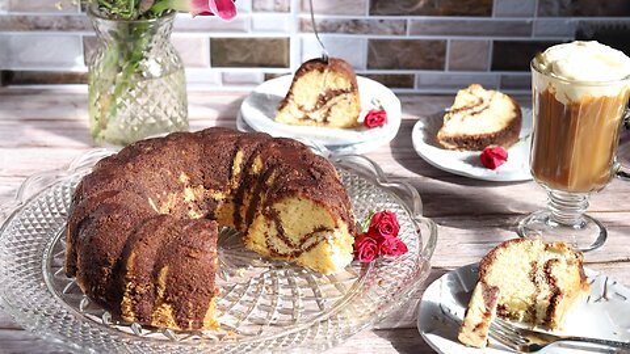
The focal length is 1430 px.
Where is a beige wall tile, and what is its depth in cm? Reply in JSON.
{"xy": [471, 28], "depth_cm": 167.6}
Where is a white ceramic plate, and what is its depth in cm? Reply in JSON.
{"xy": [322, 135], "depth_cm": 155.5}
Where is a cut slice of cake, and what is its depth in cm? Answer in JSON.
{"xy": [525, 287], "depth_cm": 123.6}
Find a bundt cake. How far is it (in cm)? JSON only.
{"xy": [185, 211], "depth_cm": 136.5}
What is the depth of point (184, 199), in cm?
136.4
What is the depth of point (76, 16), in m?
1.659
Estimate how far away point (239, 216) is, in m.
1.380
